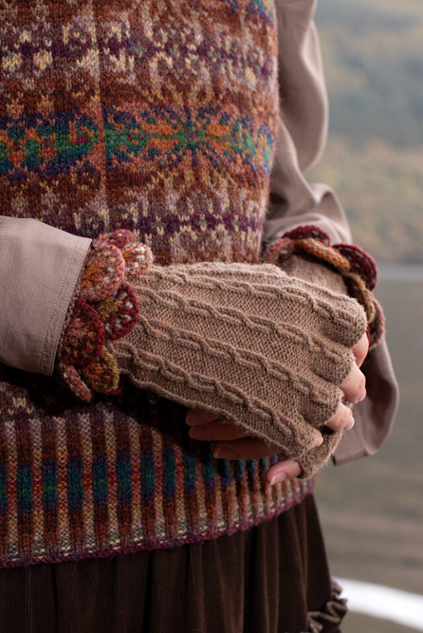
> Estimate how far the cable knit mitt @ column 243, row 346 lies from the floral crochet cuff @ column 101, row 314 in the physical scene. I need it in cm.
8.4
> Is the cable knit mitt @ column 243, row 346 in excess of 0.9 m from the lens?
No
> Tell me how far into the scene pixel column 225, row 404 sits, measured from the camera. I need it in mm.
497
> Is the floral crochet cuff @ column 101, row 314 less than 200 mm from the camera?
No
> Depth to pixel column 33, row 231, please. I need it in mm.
497
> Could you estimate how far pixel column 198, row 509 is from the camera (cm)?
56.0
